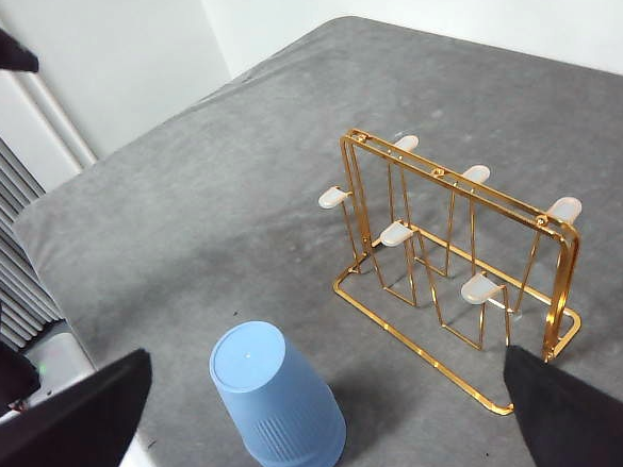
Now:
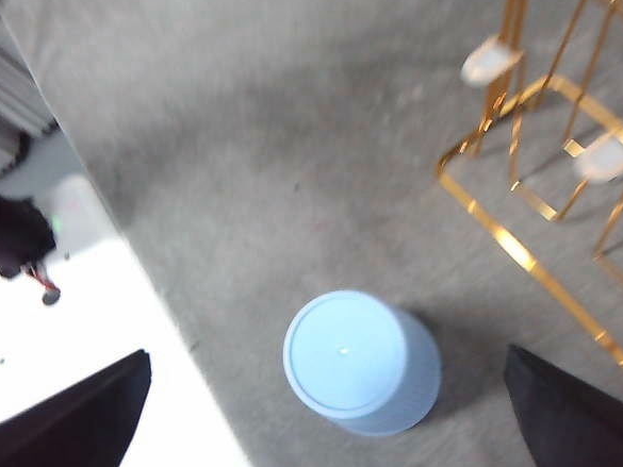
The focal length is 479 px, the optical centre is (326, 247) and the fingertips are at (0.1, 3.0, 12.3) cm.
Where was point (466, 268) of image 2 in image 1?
[360, 348]
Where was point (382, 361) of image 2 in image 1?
[270, 356]
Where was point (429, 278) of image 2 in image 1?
[334, 359]
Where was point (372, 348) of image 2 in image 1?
[264, 350]
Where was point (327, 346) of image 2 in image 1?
[240, 354]
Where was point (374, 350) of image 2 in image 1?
[266, 351]
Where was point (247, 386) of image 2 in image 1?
out of view
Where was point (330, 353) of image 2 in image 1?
[241, 357]
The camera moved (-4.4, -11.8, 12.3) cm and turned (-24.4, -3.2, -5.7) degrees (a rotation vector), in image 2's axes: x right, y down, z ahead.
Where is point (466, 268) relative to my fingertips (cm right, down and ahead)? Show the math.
In image 1: (360, 348)
Lens distortion: small
With the camera's turn undone = (360, 348) rotated by (24.4, 3.2, 5.7) degrees = (387, 145)
Parallax in y = 145 - 268 = -123 px
Pixels from centre = 145 - 247 = -102 px
Depth = (focal length * move down - pixels from centre * move ahead) / parallax = (479 * (-11.8) - (-102) * 12.3) / (-123) = (-5652.2 - (-1254.6)) / (-123) = -4397.6 / (-123) = 35.8 cm
Right of the camera = (x - centre x) * depth / focal length = (466 - 326) * 35.8 / 479 = 10.5 cm
Down from the camera = (y - centre y) * depth / focal length = (268 - 247) * 35.8 / 479 = 1.6 cm
Offset = (right, down, depth) - fingertips = (10.5, 1.6, 35.8) - (0.1, 3.0, 12.3) = (10.4, -1.4, 23.5) cm
Would closing now pinch that exact spot? no
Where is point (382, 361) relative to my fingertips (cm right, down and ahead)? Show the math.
In image 1: (270, 356)
Lens distortion: small
With the camera's turn undone = (270, 356) rotated by (24.4, 3.2, 5.7) degrees = (297, 144)
Parallax in y = 144 - 361 = -217 px
Pixels from centre = 144 - 247 = -103 px
Depth = (focal length * move down - pixels from centre * move ahead) / parallax = (479 * (-11.8) - (-103) * 12.3) / (-217) = (-5652.2 - (-1266.9)) / (-217) = -4385.3 / (-217) = 20.2 cm
Right of the camera = (x - centre x) * depth / focal length = (382 - 326) * 20.2 / 479 = 2.4 cm
Down from the camera = (y - centre y) * depth / focal length = (361 - 247) * 20.2 / 479 = 4.8 cm
Offset = (right, down, depth) - fingertips = (2.4, 4.8, 20.2) - (0.1, 3.0, 12.3) = (2.3, 1.8, 7.9) cm
Would closing now pinch that exact spot? no
